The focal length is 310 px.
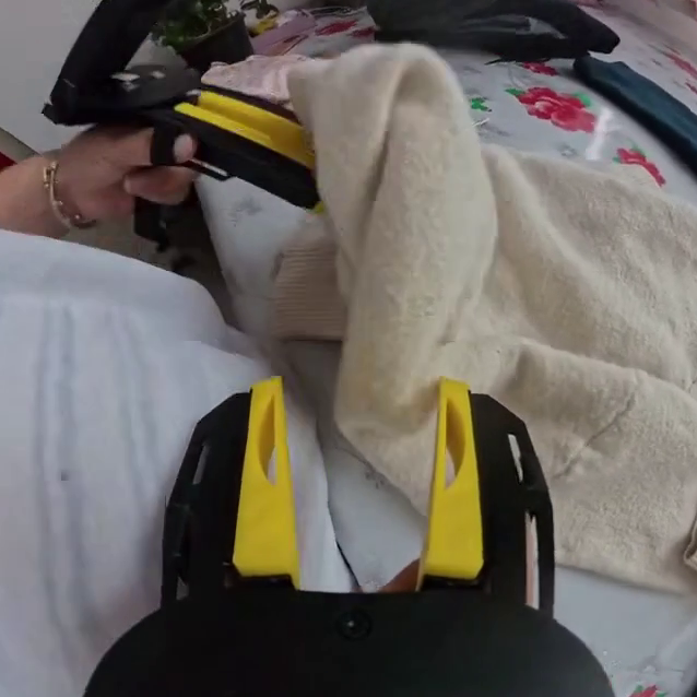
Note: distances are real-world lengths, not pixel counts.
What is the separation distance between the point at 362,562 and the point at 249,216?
1.313 feet

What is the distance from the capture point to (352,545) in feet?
0.70

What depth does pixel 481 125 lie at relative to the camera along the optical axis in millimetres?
296

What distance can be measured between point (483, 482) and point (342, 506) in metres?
0.18

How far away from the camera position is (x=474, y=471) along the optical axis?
7.5cm

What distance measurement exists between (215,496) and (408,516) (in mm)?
189

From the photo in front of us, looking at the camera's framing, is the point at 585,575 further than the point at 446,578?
Yes

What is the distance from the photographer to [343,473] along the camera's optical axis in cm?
23.1

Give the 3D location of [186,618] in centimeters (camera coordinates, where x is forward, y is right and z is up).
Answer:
(3.7, -3.0, -4.9)

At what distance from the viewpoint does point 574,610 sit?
0.15 metres

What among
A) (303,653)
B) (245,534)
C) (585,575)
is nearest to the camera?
(303,653)

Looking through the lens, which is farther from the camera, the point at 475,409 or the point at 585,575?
the point at 585,575

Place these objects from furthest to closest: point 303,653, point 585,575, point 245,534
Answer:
point 585,575
point 245,534
point 303,653

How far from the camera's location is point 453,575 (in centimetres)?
5.2

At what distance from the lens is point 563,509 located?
17.6cm

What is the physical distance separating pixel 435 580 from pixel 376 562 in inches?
7.72

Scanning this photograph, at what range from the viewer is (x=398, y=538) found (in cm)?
21.0

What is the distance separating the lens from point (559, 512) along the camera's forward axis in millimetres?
175

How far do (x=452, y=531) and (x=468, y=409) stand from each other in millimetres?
45

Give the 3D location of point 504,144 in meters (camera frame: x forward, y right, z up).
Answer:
(0.281, 0.172, 0.232)

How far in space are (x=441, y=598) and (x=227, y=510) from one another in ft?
0.17

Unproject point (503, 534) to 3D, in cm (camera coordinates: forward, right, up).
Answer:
(5.9, 3.7, -4.3)
